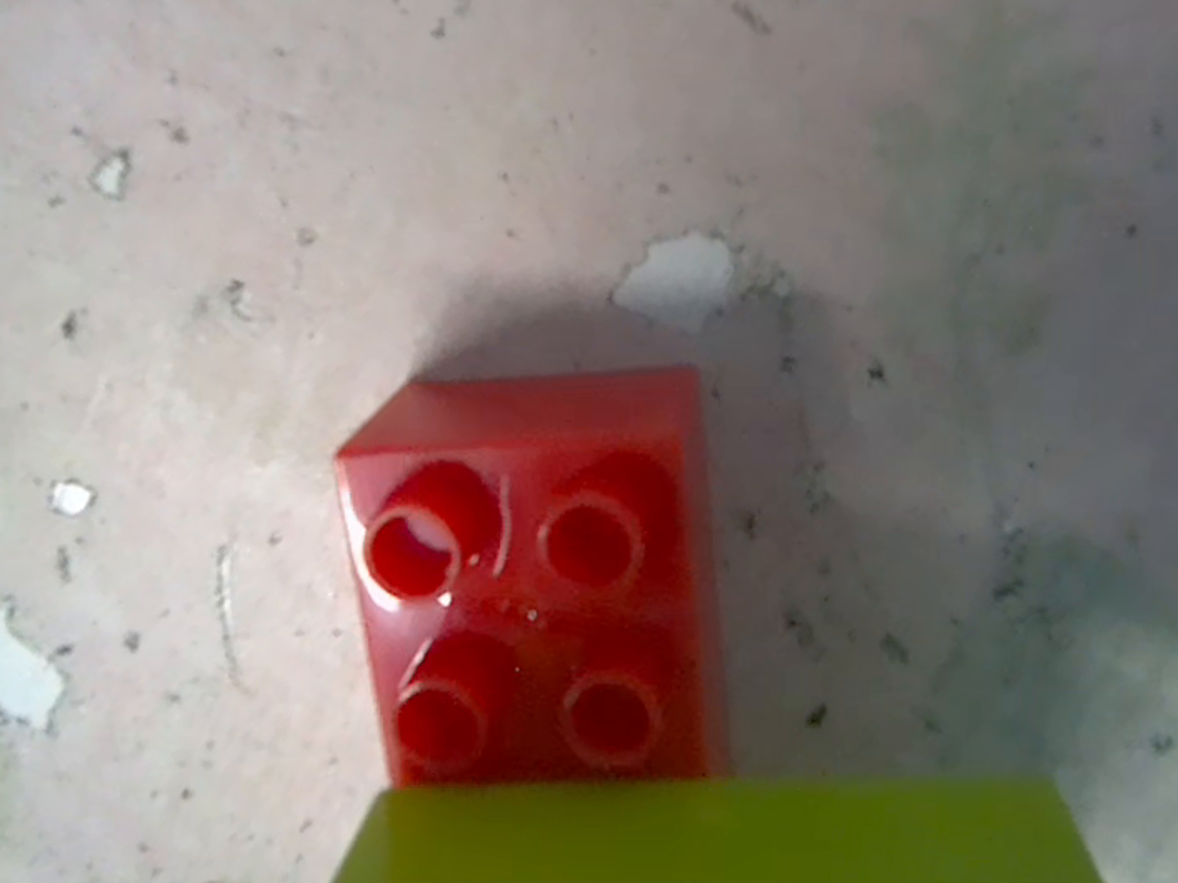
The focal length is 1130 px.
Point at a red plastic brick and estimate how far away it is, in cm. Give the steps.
Pixel: (522, 492)
Edge pixels: (360, 592), (711, 571)
Span in pixels = √((711 - 360)² + (592 - 571)²) = 352 px
Physical span ≈ 3.0 cm
Distance from the camera = focal length × physical span / span in pixels = 1130 × 3.0 / 352 = 9.6 cm
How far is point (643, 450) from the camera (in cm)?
9.6
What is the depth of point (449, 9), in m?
0.112
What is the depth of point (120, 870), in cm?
14.0
